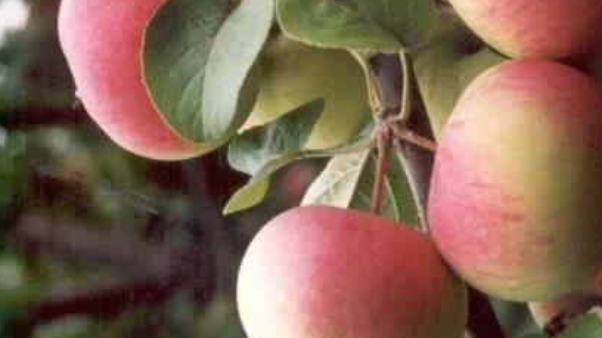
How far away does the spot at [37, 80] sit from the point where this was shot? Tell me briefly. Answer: Roughly 665 mm from the viewpoint.
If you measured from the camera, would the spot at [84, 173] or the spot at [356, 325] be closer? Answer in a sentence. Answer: The spot at [356, 325] is nearer the lens.
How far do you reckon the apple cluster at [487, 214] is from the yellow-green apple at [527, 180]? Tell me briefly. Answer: Approximately 11 mm.
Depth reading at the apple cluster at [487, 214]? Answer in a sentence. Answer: The depth is 460 mm.
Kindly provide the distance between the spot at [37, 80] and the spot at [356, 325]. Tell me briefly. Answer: 236 mm or so.
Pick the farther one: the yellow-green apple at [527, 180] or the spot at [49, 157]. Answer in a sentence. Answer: The spot at [49, 157] is farther.
